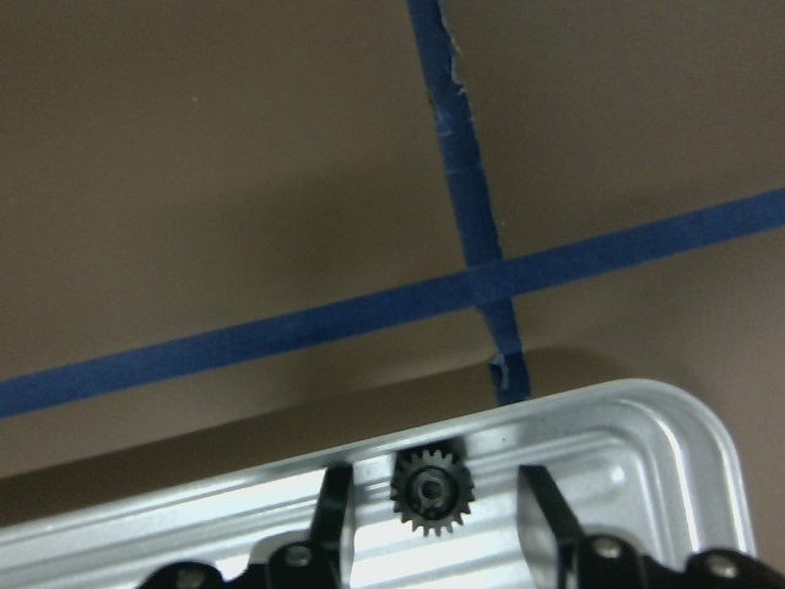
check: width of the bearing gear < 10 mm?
nope

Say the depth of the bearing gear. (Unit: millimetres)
148 mm

